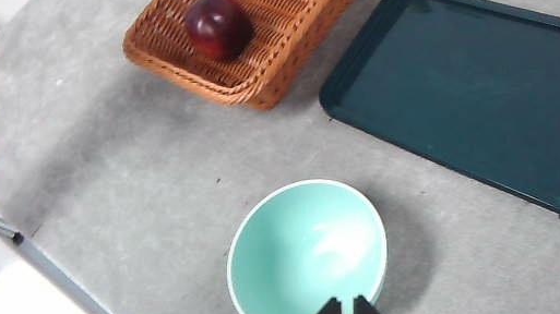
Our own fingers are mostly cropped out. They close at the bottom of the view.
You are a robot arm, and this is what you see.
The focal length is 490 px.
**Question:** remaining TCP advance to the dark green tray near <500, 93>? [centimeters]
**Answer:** 31.2 cm

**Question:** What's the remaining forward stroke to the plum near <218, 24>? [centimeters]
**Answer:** 41.1 cm

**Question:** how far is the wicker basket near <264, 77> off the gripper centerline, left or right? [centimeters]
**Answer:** left 7.0 cm

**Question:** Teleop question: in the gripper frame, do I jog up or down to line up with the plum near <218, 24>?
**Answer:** up

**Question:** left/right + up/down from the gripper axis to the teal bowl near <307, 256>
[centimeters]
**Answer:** left 3.1 cm; down 12.2 cm

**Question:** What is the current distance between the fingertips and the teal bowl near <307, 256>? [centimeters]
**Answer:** 28.4 cm

